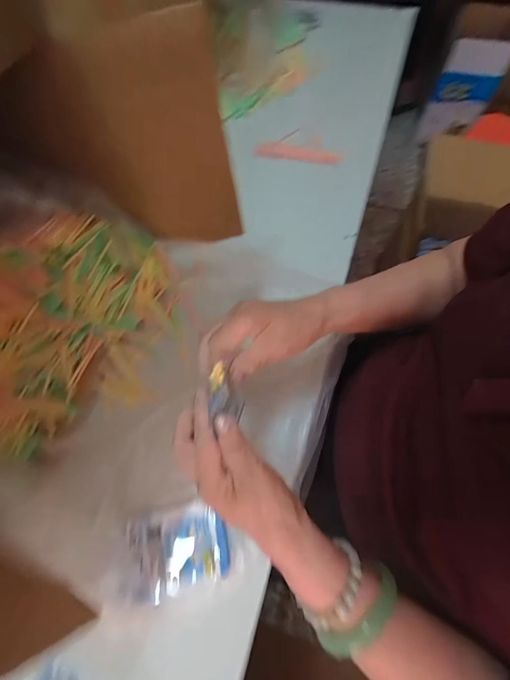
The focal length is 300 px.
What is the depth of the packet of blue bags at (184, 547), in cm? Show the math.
Opposite edges: (114, 584), (240, 542)
Real size ~ 13.3 cm
Apparent size = sqrt((240 - 114)**2 + (584 - 542)**2) = 133 px
Depth = focal length * real size / apparent size = 300 * 13.3 / 133 = 30.0 cm
